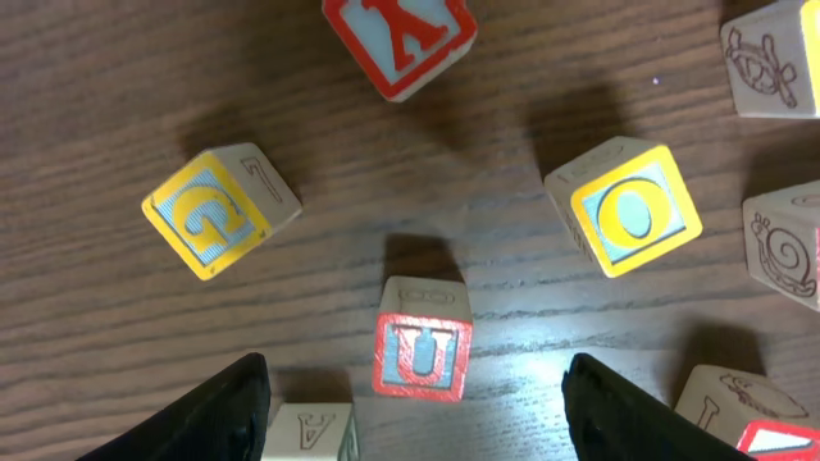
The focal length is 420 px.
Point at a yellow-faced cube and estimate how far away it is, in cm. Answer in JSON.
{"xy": [226, 202], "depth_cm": 12.1}
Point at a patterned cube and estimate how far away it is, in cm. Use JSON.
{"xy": [770, 39], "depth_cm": 11.1}
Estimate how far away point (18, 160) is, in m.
0.154
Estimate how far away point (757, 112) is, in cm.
12.7
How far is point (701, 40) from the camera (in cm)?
13.0
